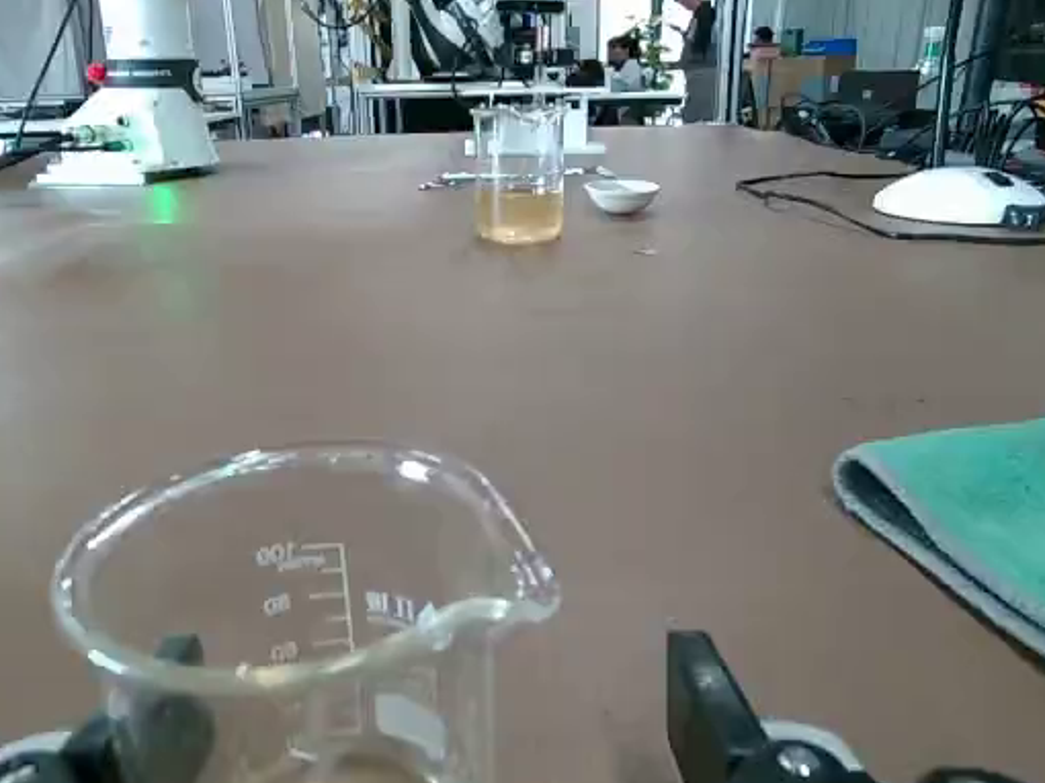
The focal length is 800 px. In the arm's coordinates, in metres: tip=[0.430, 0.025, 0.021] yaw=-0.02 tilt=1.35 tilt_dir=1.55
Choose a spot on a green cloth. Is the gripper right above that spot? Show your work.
Green cloth: pixel (1011, 509)
Spot straight below the gripper: (442, 674)
Error right in the picture ≈ 0.155 m
Error up in the picture ≈ 0.064 m
Picture right, in the arm's axes = (cos(yaw), sin(yaw)) = (cos(-0.02), sin(-0.02)) = (1.000, -0.020)
Picture up, in the arm's axes = (-sin(yaw), cos(yaw)) = (0.020, 1.000)
Move = error right × picture right + error up × picture up = 0.155 × (1.000, -0.020) + 0.064 × (0.020, 1.000) = (0.156, 0.061) m
New position = tip + move = (0.430, 0.025) + (0.156, 0.061) = (0.586, 0.086) m
Length of the move = √(0.156² + 0.061²) = 0.168 m
Lined up (within 0.02 m)? 0.168 ≥ 0.02, so no
